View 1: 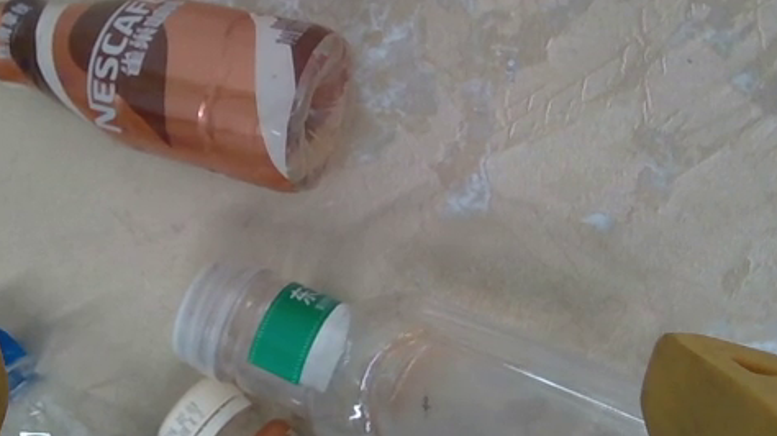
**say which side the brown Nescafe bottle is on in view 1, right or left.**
left

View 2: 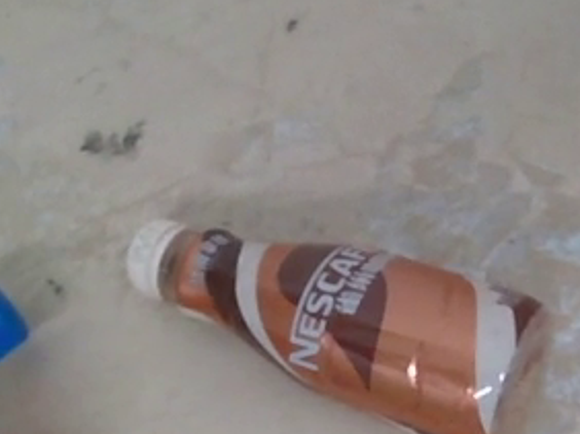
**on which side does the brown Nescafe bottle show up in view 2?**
right

